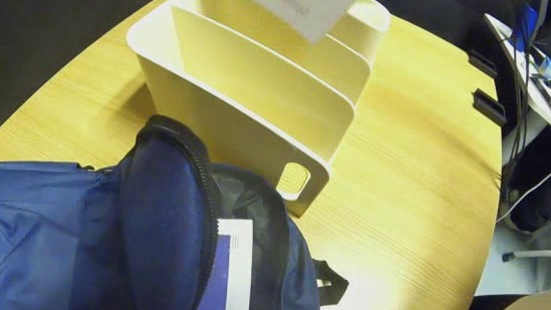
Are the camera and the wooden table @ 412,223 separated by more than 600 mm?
no
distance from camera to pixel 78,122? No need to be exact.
432 mm
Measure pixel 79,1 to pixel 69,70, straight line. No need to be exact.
153 mm
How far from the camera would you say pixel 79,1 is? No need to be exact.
400 mm
